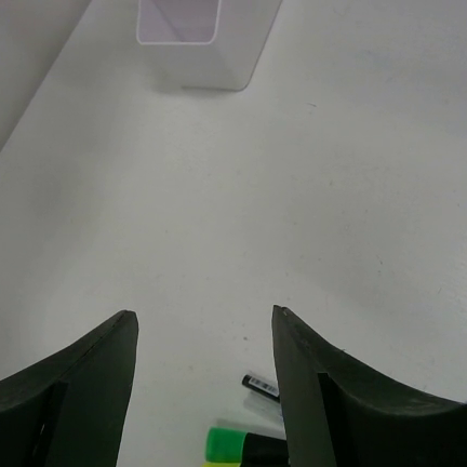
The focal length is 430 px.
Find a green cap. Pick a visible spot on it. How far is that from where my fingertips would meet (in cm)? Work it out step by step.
Where the fingertips would meet: pixel (204, 317), depth ≈ 14.9 cm
Green cap: pixel (225, 442), depth ≈ 32.1 cm
Forward = object depth - fingertip depth = 32.1 - 14.9 = 17.2 cm
Right of the fingertips ≈ 1.0 cm
Down from the fingertips ≈ 11.7 cm
Distance = √(forward² + right² + down²) = √(17.2² + 1.0² + 11.7²) = 20.8 cm
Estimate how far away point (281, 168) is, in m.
0.381
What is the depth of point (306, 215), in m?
0.358
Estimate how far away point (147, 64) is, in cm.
50.0
